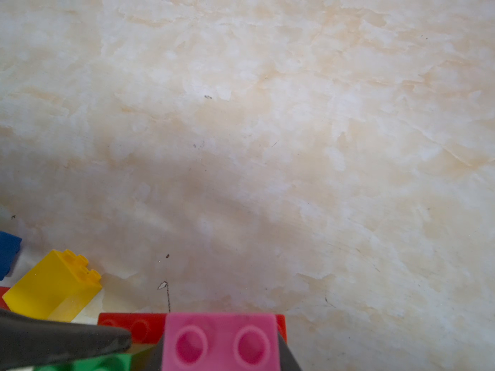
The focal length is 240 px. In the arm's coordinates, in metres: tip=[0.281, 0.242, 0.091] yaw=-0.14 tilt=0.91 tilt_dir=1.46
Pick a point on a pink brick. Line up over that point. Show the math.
Pink brick: at (221, 368)
Going straight down, the gripper lands at: (222, 341)
Error right in the image ≈ 0.001 m
Error up in the image ≈ -0.005 m
Image right, in the arm's axes = (cos(yaw), sin(yaw)) = (cos(-0.14), sin(-0.14)) = (0.990, -0.140)
Image up, in the arm's axes = (-sin(yaw), cos(yaw)) = (0.140, 0.990)
Move = error right · image right + error up · image up = 0.001 · (0.990, -0.140) + (-0.005) · (0.140, 0.990) = (0.000, -0.005) m
Target = tip + move = (0.281, 0.242) + (0.000, -0.005) = (0.281, 0.237) m
Distance to move = √(0.000² + (-0.005)²) = 0.005 m
Lined up to begin with (within 0.02 m)? 0.005 < 0.02, so yes
